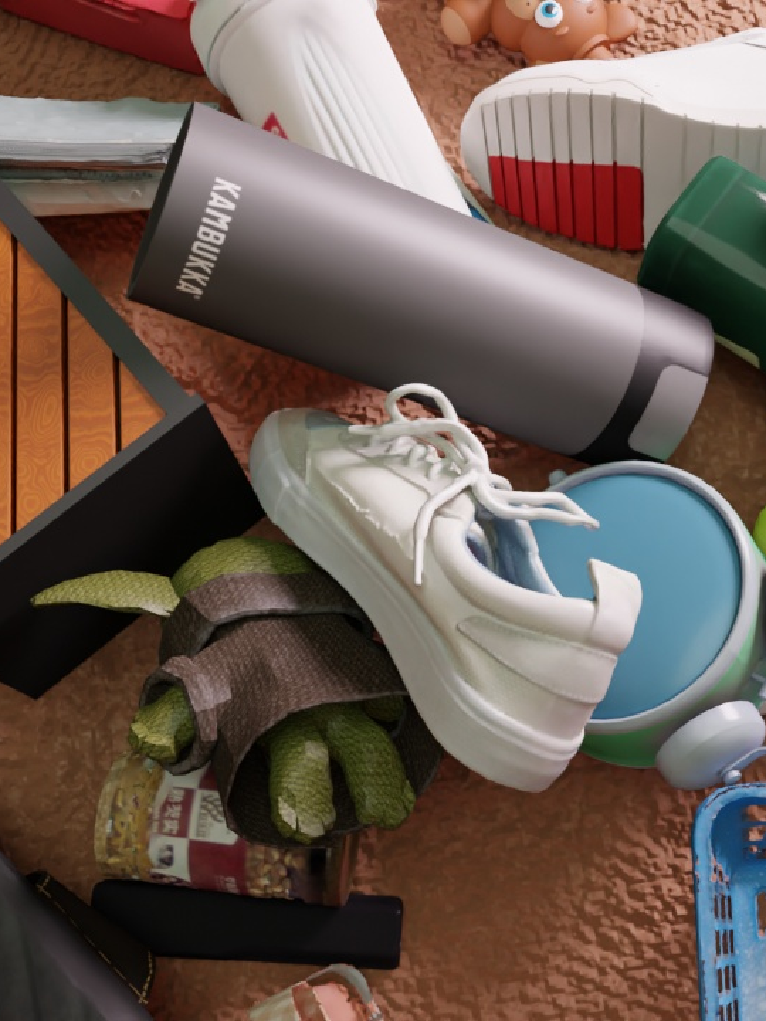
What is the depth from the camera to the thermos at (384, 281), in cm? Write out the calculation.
Edges: (155, 196), (701, 403)
True size parallel to the image plane ≈ 24.9 cm
Size in pixels = sqrt((701 - 155)^2 + (403 - 196)^2) = 584 px
Focal length ≈ 1300 px
Distance from the camera = focal length * true size / size in pixels = 1300 * 24.9 / 584 = 55.4 cm
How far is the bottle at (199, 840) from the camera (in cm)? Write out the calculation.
Edges: (96, 812), (356, 849)
True size parallel to the image plane ≈ 11.3 cm
Size in pixels = sqrt((356 - 96)^2 + (849 - 812)^2) = 263 px
Distance from the camera = focal length * true size / size in pixels = 1300 * 11.3 / 263 = 55.9 cm
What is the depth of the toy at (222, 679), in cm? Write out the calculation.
Edges: (203, 548), (396, 827)
True size parallel to the image plane ≈ 13.9 cm
Size in pixels = sqrt((396 - 203)^2 + (827 - 548)^2) = 339 px
Distance from the camera = focal length * true size / size in pixels = 1300 * 13.9 / 339 = 53.3 cm
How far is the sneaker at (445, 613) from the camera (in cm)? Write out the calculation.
Edges: (276, 410), (556, 780)
True size parallel to the image plane ≈ 19.0 cm
Size in pixels = sqrt((556 - 276)^2 + (780 - 410)^2) = 464 px
Distance from the camera = focal length * true size / size in pixels = 1300 * 19.0 / 464 = 53.2 cm
